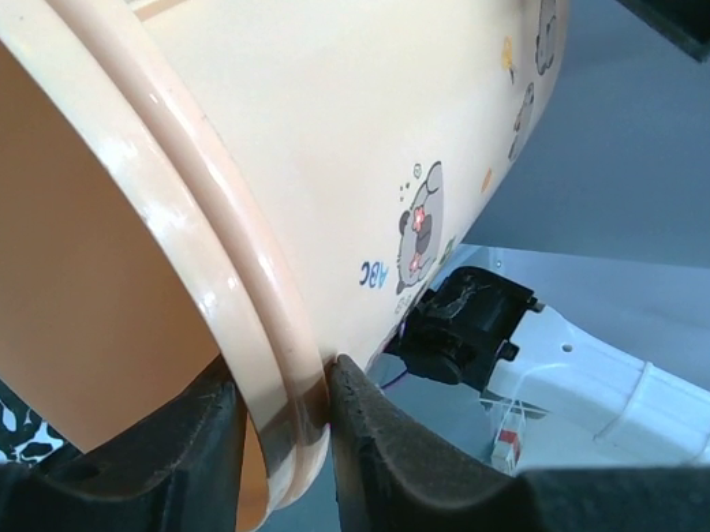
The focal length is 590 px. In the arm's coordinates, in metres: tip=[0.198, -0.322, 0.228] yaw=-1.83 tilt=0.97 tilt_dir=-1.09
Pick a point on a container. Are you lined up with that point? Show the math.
Container: at (165, 157)
Going straight down, the gripper lands at: (48, 272)
Error right in the picture ≈ -0.044 m, after correcting for the viewing angle (in raw pixels, the point is right of the landing spot)
Error up in the picture ≈ 0.053 m
Picture right, in the arm's axes = (cos(yaw), sin(yaw)) = (cos(-1.83), sin(-1.83)) = (-0.256, -0.967)
Picture up, in the arm's axes = (-sin(yaw), cos(yaw)) = (0.967, -0.256)
Move = error right × picture right + error up × picture up = -0.044 × (-0.256, -0.967) + 0.053 × (0.967, -0.256) = (0.063, 0.029) m
New position = tip + move = (0.198, -0.322) + (0.063, 0.029) = (0.261, -0.293) m
Length of the move = √(0.063² + 0.029²) = 0.069 m
Lined up (within 0.02 m)? 0.069 ≥ 0.02, so no
